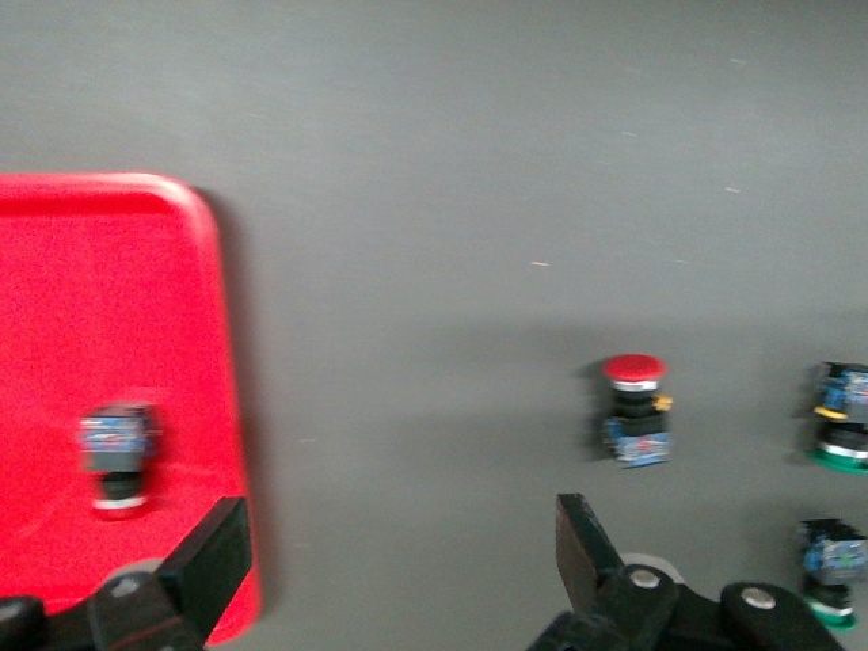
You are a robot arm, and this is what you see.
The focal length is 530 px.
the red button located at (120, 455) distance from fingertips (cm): 26.6
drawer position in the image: No drawer visible
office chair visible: False
